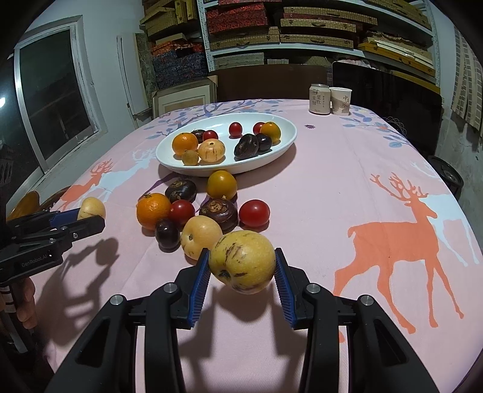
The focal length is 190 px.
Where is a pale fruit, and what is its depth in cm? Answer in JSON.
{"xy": [242, 258], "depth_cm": 9.7}
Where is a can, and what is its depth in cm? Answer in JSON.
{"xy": [319, 93], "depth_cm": 42.4}
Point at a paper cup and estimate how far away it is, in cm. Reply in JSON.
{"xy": [339, 94], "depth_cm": 41.2}
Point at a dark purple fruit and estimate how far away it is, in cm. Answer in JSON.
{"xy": [166, 234], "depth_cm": 17.5}
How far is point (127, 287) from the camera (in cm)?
15.1
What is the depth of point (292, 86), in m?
1.10
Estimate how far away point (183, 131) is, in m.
0.38
